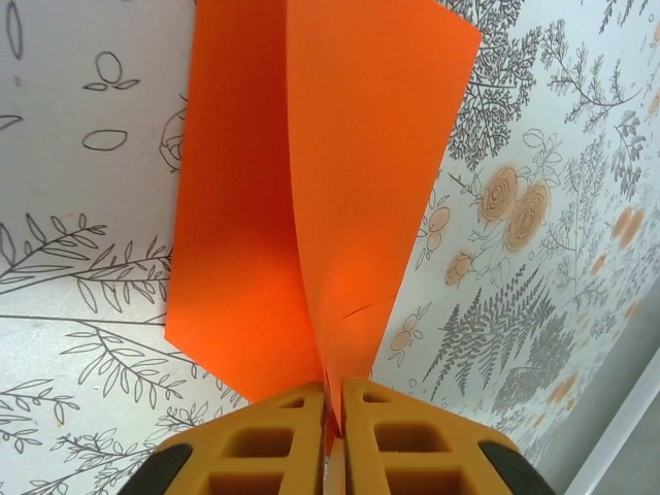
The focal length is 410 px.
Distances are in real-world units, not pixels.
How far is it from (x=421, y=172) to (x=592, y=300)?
1.089ft

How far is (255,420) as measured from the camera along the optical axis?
0.072m

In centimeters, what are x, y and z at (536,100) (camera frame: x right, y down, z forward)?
(9.3, -6.4, 17.6)

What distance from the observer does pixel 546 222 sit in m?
0.237

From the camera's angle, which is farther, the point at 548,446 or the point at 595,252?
the point at 548,446

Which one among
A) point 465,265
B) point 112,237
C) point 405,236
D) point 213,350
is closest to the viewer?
point 112,237

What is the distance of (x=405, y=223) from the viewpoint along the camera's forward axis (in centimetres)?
15.0

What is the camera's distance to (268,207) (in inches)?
4.16

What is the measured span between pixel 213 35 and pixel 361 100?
0.043 m

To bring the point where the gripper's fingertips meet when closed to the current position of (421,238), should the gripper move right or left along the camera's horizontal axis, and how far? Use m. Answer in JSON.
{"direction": "right", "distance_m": 0.037}

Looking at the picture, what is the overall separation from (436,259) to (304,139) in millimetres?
100

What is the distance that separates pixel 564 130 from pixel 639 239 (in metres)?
0.274

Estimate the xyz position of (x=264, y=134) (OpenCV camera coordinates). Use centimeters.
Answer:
(-1.5, -2.7, 9.8)

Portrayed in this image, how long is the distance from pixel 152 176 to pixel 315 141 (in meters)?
0.041

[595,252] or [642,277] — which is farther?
[642,277]

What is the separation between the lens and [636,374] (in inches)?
24.20

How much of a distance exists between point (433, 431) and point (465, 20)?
12.5cm

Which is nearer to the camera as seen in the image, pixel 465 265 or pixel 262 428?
pixel 262 428

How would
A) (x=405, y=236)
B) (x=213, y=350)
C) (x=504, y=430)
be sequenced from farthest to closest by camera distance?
(x=504, y=430) → (x=405, y=236) → (x=213, y=350)

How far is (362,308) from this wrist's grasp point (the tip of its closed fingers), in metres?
0.065

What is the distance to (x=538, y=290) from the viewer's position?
27.8 cm

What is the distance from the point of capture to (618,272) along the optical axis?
1.299ft

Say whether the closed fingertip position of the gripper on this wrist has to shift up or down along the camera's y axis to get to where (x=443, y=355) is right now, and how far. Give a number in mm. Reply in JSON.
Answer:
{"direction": "down", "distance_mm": 26}

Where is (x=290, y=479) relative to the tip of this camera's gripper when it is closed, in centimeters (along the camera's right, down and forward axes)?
(-0.7, -0.3, -3.8)

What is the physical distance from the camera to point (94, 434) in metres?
0.111

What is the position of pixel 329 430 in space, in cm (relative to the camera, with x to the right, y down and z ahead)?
(0.1, 3.8, 8.4)

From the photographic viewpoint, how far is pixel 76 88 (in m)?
0.077
